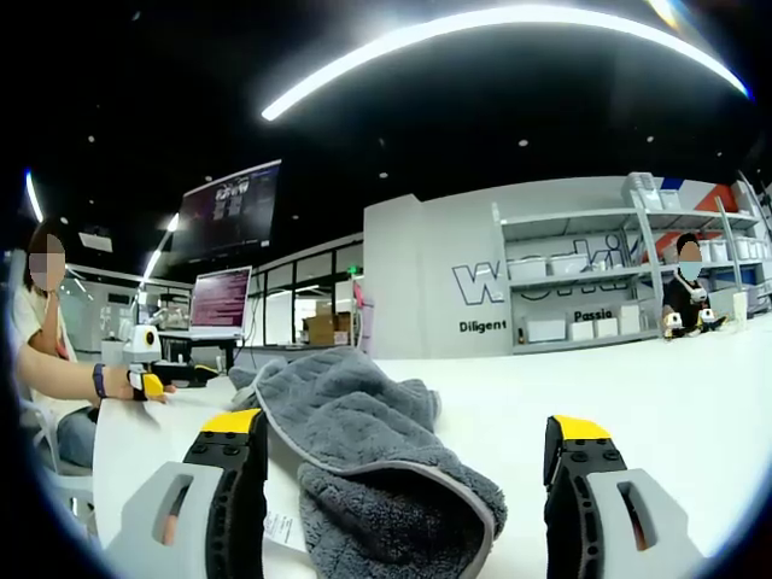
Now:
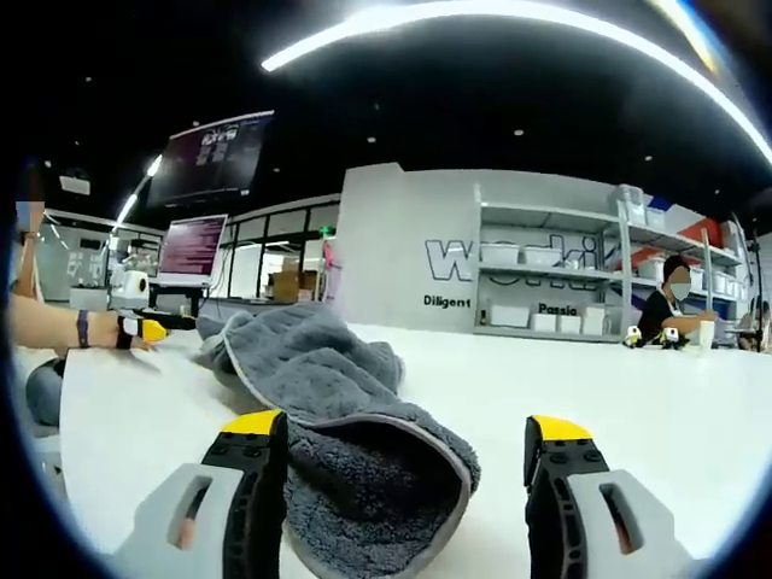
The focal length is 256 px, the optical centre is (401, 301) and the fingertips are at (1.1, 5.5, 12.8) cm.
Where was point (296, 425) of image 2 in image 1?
[325, 472]
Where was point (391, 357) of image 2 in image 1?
[424, 394]
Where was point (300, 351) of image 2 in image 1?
[332, 397]
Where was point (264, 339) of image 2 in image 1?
[295, 388]
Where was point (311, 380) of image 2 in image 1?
[343, 426]
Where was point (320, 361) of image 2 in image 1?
[351, 406]
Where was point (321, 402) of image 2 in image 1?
[353, 447]
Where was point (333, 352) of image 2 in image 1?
[365, 396]
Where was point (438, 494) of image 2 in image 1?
[461, 537]
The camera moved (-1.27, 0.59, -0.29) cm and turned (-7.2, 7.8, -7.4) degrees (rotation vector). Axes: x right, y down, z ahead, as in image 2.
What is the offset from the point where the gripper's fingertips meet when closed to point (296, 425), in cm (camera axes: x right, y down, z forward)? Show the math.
In image 1: (325, 472)
Lens distortion: too large to triangulate
Depth by eye ≈ 13.6 cm
Right of the camera ≈ -6.6 cm
Down from the camera ≈ 7.7 cm
Offset = (right, down, depth) - fingertips = (-6.6, 7.7, 13.6) - (1.1, 5.5, 12.8) = (-7.7, 2.2, 0.8) cm
Between the fingers? no
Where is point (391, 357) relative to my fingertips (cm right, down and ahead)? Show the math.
In image 1: (424, 394)
Lens distortion: too large to triangulate
Depth by eye ≈ 30.5 cm
Right of the camera ≈ -1.3 cm
Down from the camera ≈ 6.8 cm
Offset = (right, down, depth) - fingertips = (-1.3, 6.8, 30.5) - (1.1, 5.5, 12.8) = (-2.4, 1.3, 17.7) cm
Between the fingers? no
